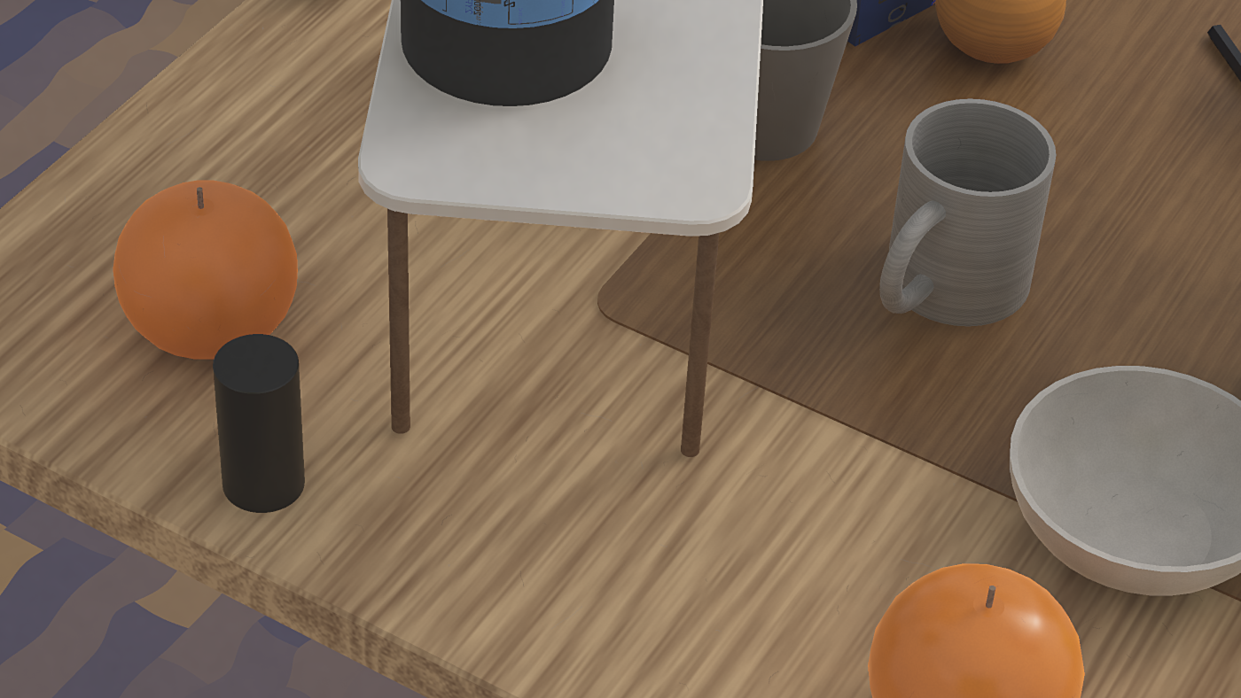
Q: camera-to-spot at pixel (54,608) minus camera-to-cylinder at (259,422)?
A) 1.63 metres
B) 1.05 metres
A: B
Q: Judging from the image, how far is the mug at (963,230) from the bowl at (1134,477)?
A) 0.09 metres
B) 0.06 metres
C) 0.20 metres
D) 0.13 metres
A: D
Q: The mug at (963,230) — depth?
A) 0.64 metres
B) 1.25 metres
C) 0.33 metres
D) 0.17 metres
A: B
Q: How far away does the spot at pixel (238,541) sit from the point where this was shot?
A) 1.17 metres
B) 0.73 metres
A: A
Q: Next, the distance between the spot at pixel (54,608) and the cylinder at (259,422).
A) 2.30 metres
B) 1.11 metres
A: B
